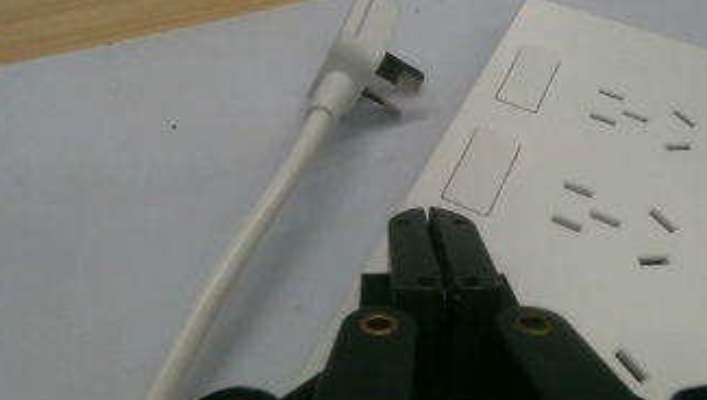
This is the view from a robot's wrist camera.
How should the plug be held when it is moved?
By its plastic body, not the cable
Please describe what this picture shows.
A black gripper is positioned over a white power strip, with a white plug and its cable lying beside it on a pale surface.
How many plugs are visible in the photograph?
One plug
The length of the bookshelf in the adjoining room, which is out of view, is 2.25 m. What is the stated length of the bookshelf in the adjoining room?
The stated length of the bookshelf is 2.25 m.
How far away from the viewer does pixel (608, 9) sit, in mm? Digits only.
220
